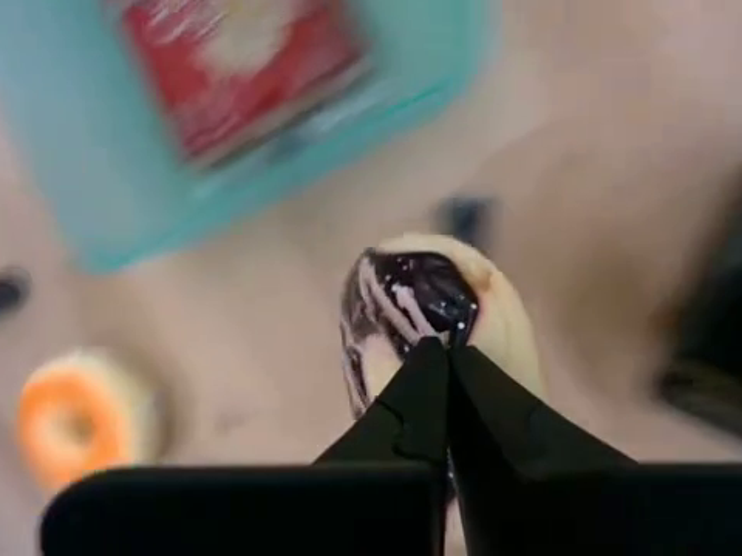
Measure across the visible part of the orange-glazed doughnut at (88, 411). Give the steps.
True span ≈ 7.4 cm
Opposite edges: (19, 435), (155, 394)
Span in the image = √((155 - 19)² + (435 - 394)²) = 142 px
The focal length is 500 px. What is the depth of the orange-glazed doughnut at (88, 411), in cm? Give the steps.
Depth = focal length · true span / span in the image = 500 · 7.4 / 142 = 26.1 cm
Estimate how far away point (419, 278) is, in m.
0.125
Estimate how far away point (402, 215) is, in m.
0.235
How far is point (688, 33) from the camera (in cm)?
19.8
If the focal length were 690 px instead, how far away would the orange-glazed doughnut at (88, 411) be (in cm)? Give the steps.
Depth = focal length · true span / span in the image = 690 · 7.4 / 142 = 36.0 cm
